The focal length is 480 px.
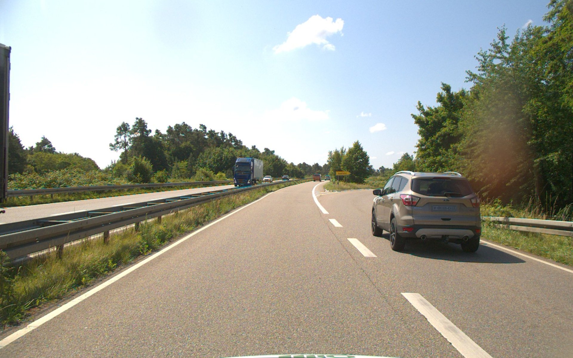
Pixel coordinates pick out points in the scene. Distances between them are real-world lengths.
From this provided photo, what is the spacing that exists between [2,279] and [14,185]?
15.4ft

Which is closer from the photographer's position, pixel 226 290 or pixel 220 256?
pixel 226 290

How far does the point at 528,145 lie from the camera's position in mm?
24141

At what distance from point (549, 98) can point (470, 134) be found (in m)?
5.40

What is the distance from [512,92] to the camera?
2499 cm

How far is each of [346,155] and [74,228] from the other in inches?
2696

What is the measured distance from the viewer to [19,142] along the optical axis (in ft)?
34.1

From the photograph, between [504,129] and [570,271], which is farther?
[504,129]

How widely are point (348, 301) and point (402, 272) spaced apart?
2372 mm

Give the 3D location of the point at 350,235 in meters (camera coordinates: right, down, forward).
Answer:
(1.61, 1.54, 13.06)

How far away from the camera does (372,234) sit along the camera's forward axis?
526 inches

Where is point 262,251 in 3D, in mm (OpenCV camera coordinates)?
(-605, 1509, 10200)

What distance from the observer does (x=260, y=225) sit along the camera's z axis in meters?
15.4

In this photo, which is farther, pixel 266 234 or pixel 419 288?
pixel 266 234

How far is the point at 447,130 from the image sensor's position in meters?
31.4

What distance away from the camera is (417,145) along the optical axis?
33.7m

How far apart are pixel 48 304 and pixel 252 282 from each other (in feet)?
8.84

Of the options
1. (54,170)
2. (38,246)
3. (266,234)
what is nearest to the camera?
(38,246)

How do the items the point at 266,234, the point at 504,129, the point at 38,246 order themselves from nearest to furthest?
the point at 38,246 < the point at 266,234 < the point at 504,129

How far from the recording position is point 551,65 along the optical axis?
2156 cm

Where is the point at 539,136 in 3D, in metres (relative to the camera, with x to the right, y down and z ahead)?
(12.52, -1.91, 24.27)

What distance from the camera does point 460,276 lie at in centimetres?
776

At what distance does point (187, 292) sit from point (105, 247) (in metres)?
2.81
